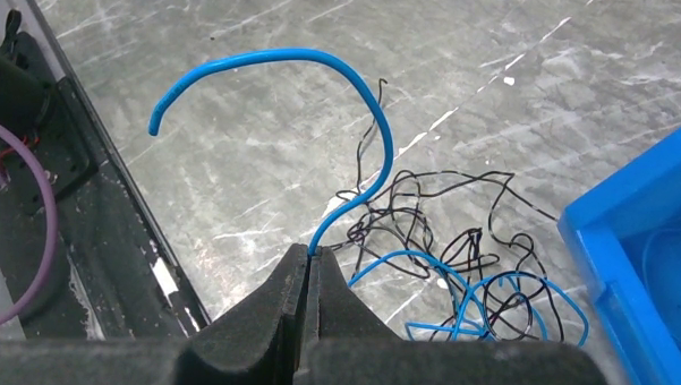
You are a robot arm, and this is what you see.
What's the camera depth reading for point 313,138? Answer in cm. A rough figure will do. Return JSON.
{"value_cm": 35}

What's the camera depth reading for point 227,154? Answer in cm. A rough figure will do. Return JSON.
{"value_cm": 37}

What's the camera depth reading for point 627,37? Answer in cm. A rough figure will do. Return JSON.
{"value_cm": 32}

